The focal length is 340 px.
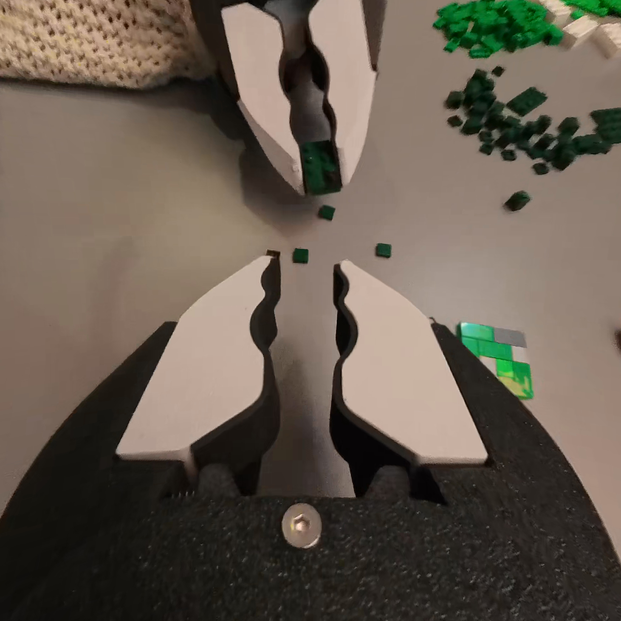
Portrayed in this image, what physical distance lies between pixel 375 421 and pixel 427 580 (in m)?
0.027

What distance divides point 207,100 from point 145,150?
6.2cm

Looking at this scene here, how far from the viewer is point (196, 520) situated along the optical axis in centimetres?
5.2

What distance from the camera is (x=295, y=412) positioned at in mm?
167

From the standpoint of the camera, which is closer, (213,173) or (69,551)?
(69,551)

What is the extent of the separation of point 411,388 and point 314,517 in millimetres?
35

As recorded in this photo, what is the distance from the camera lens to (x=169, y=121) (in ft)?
0.750

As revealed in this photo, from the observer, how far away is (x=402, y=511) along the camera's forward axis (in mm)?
53

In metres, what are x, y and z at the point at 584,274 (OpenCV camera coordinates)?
(0.164, -0.023, 0.206)

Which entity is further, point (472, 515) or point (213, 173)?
point (213, 173)

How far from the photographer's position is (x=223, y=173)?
0.215 meters

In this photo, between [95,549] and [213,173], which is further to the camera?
[213,173]

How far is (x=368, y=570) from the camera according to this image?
48 mm

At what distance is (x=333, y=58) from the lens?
0.159 meters

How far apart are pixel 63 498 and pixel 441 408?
70 mm

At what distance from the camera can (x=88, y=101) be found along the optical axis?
9.04 inches

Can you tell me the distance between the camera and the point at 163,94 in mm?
238

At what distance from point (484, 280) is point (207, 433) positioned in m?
0.185

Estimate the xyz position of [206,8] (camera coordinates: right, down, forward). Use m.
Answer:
(-0.050, -0.145, 0.153)

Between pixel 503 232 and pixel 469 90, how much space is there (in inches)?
4.68

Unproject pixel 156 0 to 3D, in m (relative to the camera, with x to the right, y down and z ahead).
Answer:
(-0.101, -0.205, 0.210)
